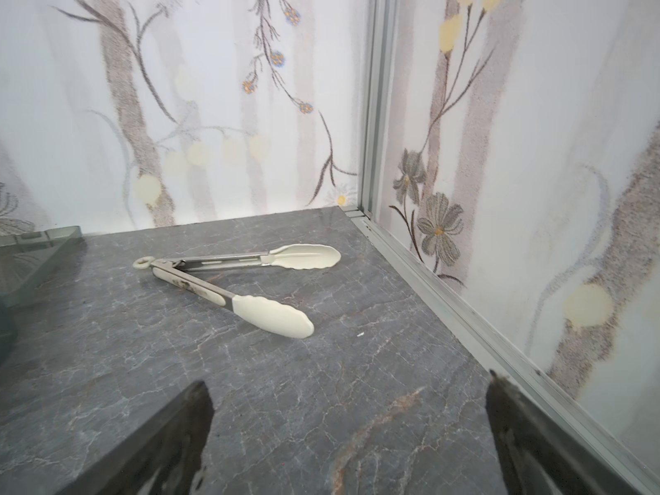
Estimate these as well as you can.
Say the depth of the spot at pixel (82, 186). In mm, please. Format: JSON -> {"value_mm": 449}
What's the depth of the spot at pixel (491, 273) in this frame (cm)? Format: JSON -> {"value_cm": 34.4}
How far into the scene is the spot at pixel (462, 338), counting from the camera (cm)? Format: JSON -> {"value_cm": 28.5}
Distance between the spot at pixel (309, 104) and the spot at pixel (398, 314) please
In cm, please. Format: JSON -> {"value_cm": 39.1}
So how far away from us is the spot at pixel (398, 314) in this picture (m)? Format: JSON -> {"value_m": 0.310}
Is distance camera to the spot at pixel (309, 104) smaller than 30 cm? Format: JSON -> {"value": false}
